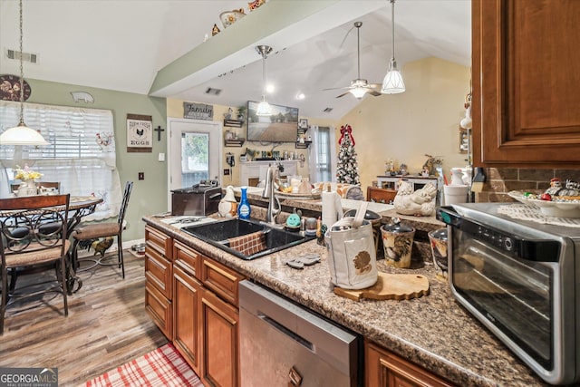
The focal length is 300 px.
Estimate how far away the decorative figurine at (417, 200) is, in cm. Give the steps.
Endpoints: (393, 200), (436, 199)
True size ≈ 20.0 cm
Size in the image = √((436 - 393)² + (200 - 199)²) = 43 px
Distance = focal length · true size / size in the image = 300 · 20.0 / 43 = 139.5 cm
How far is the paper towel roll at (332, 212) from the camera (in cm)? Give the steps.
Endpoints: (327, 191), (327, 229)
True size ≈ 19.2 cm
Size in the image = 229 - 191 = 38 px
Distance = focal length · true size / size in the image = 300 · 19.2 / 38 = 151.6 cm
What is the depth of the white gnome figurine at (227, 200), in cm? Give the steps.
Endpoints: (228, 185), (227, 217)
True size ≈ 24.6 cm
Size in the image = √((228 - 227)² + (217 - 185)²) = 32 px
Distance = focal length · true size / size in the image = 300 · 24.6 / 32 = 230.6 cm
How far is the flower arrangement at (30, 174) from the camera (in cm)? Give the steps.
Endpoints: (14, 174), (42, 174)
True size ≈ 28.1 cm
Size in the image = 42 - 14 = 28 px
Distance = focal length · true size / size in the image = 300 · 28.1 / 28 = 301.1 cm
